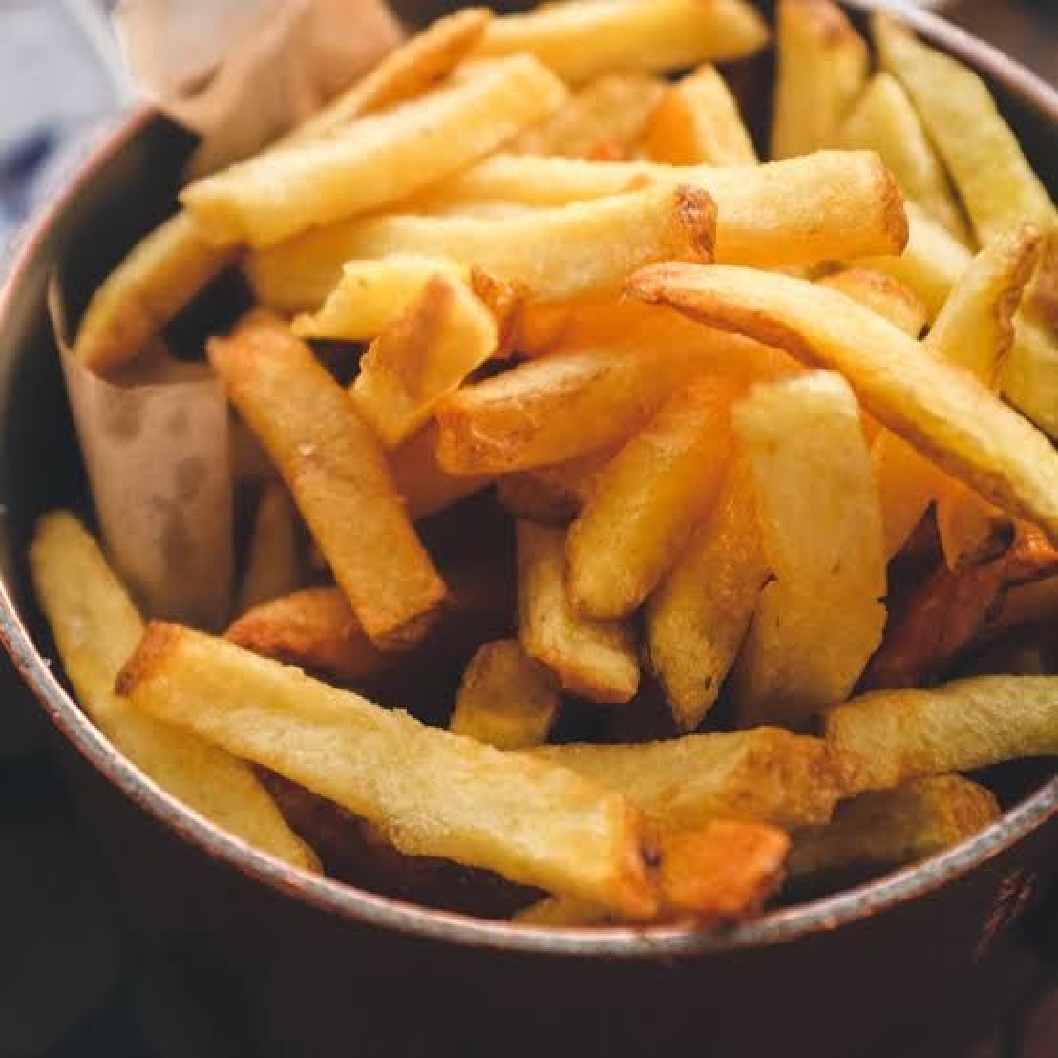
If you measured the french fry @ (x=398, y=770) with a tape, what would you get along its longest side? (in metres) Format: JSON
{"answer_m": 0.065}
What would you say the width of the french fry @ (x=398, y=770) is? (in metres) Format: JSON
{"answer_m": 0.013}
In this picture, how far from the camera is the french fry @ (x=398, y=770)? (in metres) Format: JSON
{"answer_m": 0.292}
